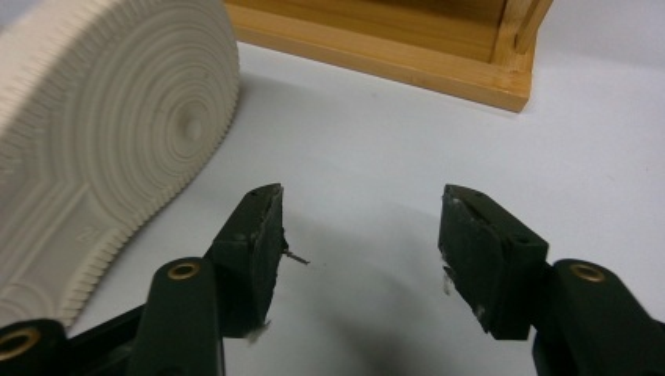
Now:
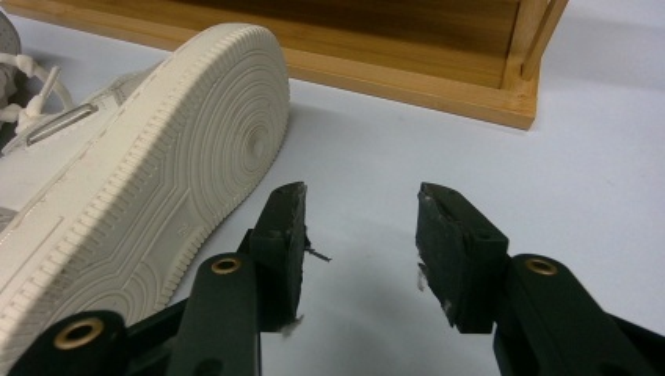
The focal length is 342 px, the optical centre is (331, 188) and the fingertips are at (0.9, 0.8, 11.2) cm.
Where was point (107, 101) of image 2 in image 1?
out of view
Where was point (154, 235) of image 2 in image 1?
[34, 247]
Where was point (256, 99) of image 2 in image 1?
[186, 67]
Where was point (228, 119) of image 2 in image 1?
[140, 93]
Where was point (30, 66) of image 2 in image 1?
out of view
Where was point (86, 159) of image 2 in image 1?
out of view
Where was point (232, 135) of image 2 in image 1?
[151, 113]
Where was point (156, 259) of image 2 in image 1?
[40, 277]
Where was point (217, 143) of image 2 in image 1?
[126, 124]
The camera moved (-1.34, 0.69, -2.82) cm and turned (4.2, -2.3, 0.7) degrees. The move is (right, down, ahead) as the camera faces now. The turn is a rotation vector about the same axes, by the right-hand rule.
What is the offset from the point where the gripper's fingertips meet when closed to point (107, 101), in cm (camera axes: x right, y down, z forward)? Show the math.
Same point in image 1: out of view, so can't triangulate
Depth by eye ≈ 12.0 cm
Right of the camera = (x - centre x) · depth / focal length = (107 - 331) · 12.0 / 342 = -7.9 cm
Down from the camera = (y - centre y) · depth / focal length = (101 - 188) · 12.0 / 342 = -3.1 cm
From the fingertips = (right, down, depth) - fingertips = (-7.9, -3.1, 12.0) - (0.9, 0.8, 11.2) = (-8.8, -3.9, 0.8) cm
Would closing now pinch that exact spot? no
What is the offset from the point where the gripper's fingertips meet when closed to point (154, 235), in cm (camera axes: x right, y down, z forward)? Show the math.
Same point in image 1: (34, 247)
Lens distortion: small
Corrected for the turn = (34, 247) rotated by (-4.2, 2.3, -0.7) degrees = (54, 274)
Disparity in x = 54 - 154 = -100 px
Pixels from centre = 54 - 331 = -277 px
Depth = (focal length · move right - pixels from centre · move ahead) / disparity = (342 · (-1.34) - (-277) · (-2.82)) / (-100) = (-458.28 - 781.14) / (-100) = -1239.42 / (-100) = 12.4 cm
Right of the camera = (x - centre x) · depth / focal length = (154 - 331) · 12.4 / 342 = -6.4 cm
Down from the camera = (y - centre y) · depth / focal length = (235 - 188) · 12.4 / 342 = 1.7 cm
From the fingertips = (right, down, depth) - fingertips = (-6.4, 1.7, 12.4) - (0.9, 0.8, 11.2) = (-7.3, 0.9, 1.2) cm
Would closing now pinch that exact spot? no
